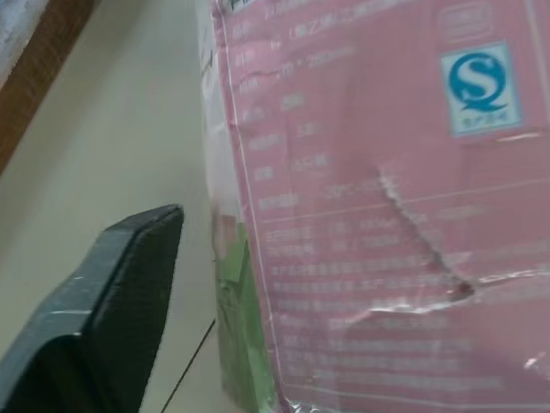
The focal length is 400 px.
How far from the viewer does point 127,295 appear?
6.7 centimetres

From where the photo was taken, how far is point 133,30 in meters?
0.119

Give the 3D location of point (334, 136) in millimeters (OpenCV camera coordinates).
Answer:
(9, -11, 62)

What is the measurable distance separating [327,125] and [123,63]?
86 millimetres

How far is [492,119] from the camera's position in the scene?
0.178 feet

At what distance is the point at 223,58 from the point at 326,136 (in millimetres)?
27

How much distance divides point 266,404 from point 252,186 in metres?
0.039

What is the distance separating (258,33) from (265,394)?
6.5 centimetres

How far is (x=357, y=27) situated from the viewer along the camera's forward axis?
0.197 feet

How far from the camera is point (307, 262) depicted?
2.58 inches

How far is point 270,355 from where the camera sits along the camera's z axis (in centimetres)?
7.1

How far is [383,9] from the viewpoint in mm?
58

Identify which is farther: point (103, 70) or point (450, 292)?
point (103, 70)

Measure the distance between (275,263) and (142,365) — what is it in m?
0.032

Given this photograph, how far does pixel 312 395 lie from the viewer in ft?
0.216

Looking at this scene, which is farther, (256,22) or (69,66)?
(69,66)

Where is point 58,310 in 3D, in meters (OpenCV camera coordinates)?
(-0.034, 0.017, 0.063)

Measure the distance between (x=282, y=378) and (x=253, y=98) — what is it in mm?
49

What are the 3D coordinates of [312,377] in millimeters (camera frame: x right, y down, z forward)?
(6, 28, 66)

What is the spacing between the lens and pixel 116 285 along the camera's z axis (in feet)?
0.212

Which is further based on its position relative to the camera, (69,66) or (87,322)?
(69,66)
